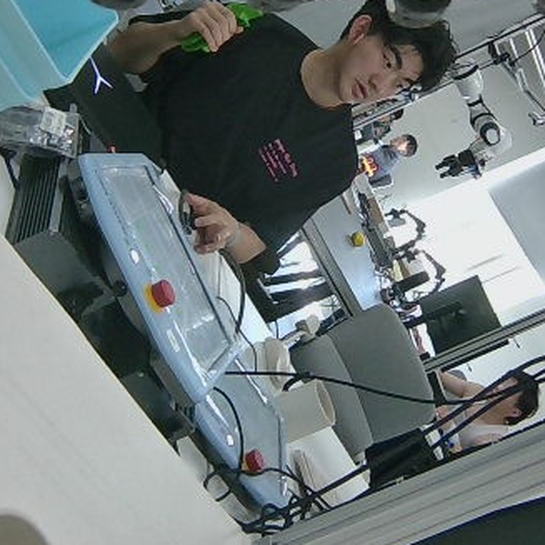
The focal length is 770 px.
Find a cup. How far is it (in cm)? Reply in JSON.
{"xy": [305, 407], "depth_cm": 131.6}
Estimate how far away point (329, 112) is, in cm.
154.2
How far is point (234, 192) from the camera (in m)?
1.514
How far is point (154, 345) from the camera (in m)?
0.820
